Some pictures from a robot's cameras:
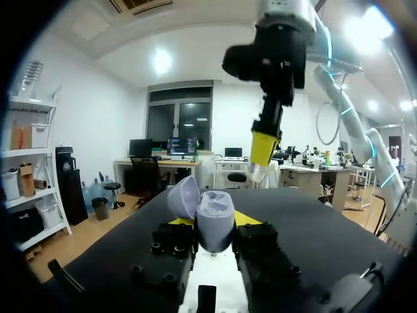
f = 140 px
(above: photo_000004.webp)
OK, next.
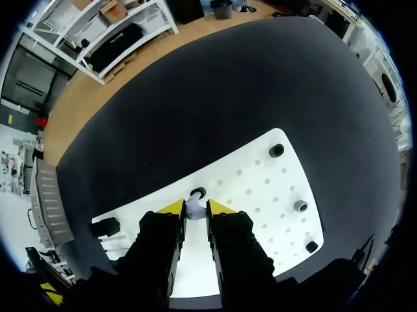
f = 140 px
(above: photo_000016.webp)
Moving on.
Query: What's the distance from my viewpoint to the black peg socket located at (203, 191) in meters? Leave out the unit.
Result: 0.12
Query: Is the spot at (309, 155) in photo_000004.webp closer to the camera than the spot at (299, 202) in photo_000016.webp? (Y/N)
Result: N
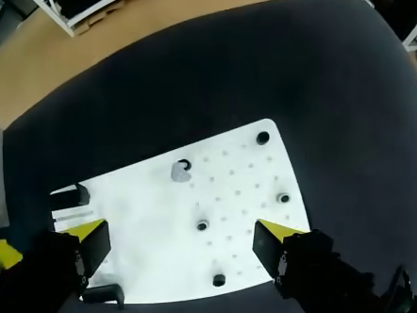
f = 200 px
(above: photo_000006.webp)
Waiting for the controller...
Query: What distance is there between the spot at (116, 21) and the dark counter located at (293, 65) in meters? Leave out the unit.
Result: 1.69
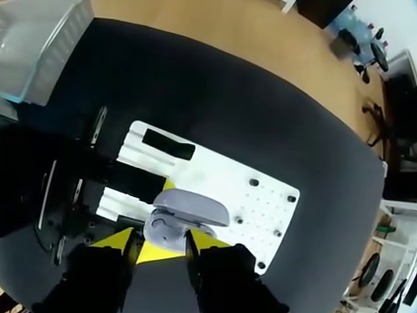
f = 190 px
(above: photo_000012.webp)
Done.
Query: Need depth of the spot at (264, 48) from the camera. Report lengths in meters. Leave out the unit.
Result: 1.23
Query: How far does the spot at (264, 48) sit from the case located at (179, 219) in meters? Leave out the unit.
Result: 1.46
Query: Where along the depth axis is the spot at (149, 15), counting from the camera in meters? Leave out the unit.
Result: 1.06
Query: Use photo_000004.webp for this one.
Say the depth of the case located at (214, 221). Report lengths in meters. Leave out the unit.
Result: 0.08
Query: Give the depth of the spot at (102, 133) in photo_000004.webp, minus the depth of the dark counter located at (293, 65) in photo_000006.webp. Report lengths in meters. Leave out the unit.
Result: 1.66
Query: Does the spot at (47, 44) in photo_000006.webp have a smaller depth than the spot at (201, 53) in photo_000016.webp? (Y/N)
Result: N
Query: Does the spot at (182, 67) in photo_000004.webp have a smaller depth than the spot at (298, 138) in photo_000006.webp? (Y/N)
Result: N
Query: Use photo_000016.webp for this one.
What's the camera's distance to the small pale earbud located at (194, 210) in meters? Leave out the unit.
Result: 0.10
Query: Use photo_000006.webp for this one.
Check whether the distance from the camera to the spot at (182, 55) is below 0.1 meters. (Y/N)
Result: N
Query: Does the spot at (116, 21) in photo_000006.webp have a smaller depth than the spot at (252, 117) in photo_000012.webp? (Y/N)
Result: N
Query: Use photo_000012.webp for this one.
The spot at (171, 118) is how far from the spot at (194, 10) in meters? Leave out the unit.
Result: 1.34
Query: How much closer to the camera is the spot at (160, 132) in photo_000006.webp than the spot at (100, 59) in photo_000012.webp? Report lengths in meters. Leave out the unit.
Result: 0.05
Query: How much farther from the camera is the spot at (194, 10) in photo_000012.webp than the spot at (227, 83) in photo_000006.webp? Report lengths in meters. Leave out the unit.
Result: 0.92
